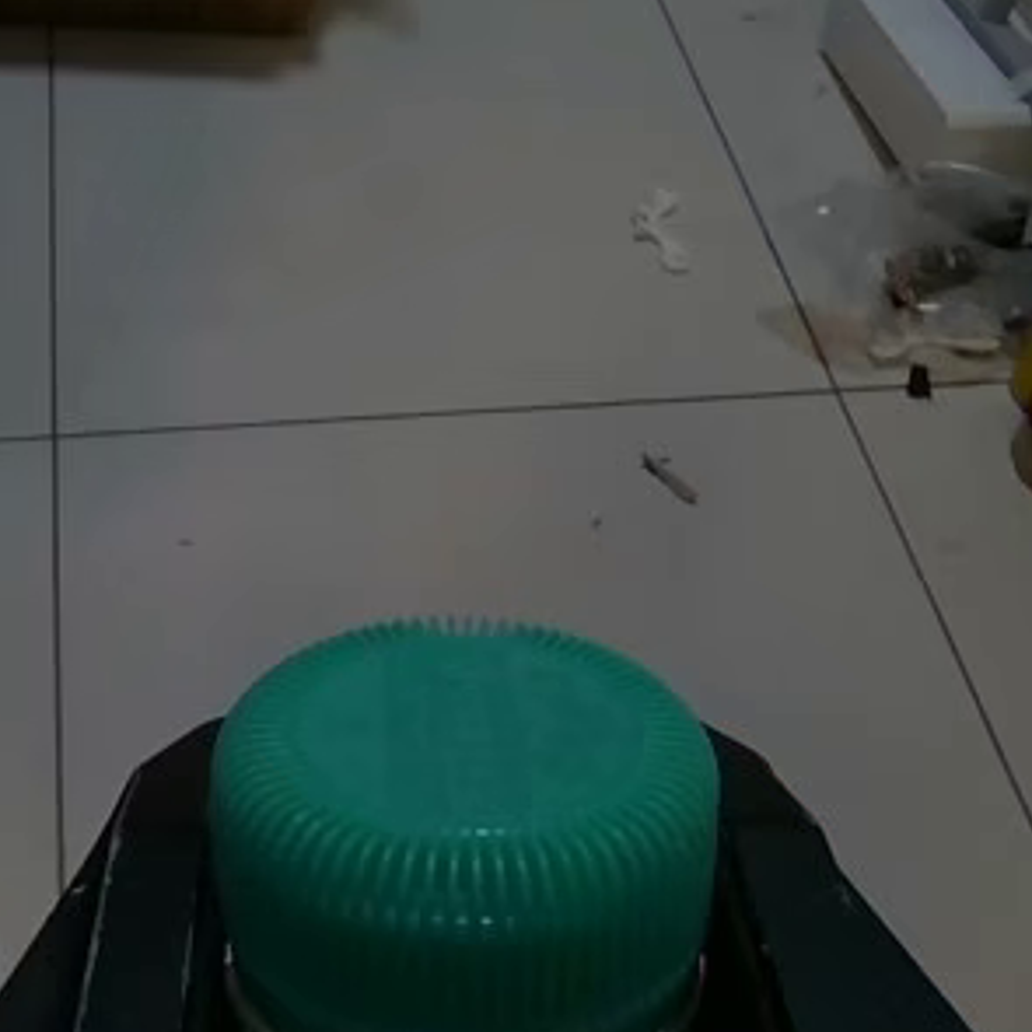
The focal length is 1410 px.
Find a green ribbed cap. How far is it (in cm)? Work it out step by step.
Position in the image: (467, 813)
Opposite edges: (215, 860), (711, 860)
Apparent size = 711 − 215 = 496 px
Actual size ≈ 2.5 cm
Distance = focal length × actual size / apparent size = 1410 × 2.5 / 496 = 7.1 cm
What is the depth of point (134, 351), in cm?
91.9
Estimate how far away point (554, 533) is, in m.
0.86
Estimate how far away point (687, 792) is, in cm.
6.9
